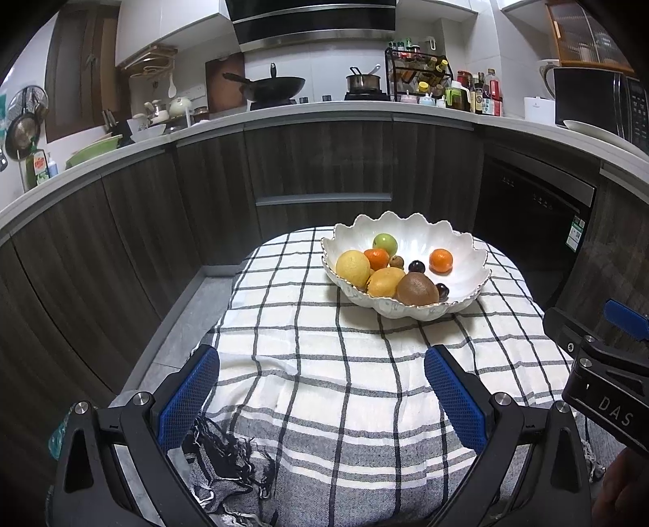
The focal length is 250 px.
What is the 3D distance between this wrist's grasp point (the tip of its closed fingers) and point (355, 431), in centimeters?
15.8

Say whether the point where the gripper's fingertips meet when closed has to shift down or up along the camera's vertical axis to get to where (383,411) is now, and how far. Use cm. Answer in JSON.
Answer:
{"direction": "down", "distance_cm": 11.2}

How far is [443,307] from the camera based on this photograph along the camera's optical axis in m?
0.277

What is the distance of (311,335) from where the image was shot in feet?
1.112

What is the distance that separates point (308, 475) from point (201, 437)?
11.3 cm

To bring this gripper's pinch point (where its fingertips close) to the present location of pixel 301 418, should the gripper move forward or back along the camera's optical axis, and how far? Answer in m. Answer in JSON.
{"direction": "forward", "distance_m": 0.106}

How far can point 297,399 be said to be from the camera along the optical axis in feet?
0.844

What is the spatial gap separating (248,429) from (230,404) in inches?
1.55

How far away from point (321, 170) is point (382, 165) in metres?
0.251

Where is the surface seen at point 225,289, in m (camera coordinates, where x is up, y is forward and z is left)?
(-0.070, 1.232, 0.499)

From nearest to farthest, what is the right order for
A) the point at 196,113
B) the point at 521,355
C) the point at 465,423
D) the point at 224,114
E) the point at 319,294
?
the point at 465,423
the point at 521,355
the point at 319,294
the point at 196,113
the point at 224,114

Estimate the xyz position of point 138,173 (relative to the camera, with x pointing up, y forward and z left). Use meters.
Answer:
(0.403, 0.724, 0.720)

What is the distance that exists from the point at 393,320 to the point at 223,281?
113.6cm

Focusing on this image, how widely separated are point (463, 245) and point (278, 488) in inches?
18.52

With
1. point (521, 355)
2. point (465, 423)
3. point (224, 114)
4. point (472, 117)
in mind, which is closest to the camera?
point (465, 423)

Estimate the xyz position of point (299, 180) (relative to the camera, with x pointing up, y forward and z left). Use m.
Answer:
(0.396, 0.980, 0.091)

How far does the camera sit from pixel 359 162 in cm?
91.6

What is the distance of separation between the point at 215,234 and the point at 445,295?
1.104 metres

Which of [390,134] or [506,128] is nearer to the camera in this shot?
[506,128]

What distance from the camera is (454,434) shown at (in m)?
0.197

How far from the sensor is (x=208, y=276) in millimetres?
1322

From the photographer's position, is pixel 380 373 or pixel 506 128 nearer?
pixel 380 373

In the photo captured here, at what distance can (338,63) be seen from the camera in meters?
1.060

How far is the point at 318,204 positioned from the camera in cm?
103.7

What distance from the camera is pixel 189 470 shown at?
0.150m

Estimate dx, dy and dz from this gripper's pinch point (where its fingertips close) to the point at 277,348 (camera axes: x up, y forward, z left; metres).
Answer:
(-0.063, 0.191, 0.059)

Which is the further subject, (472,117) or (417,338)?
(472,117)
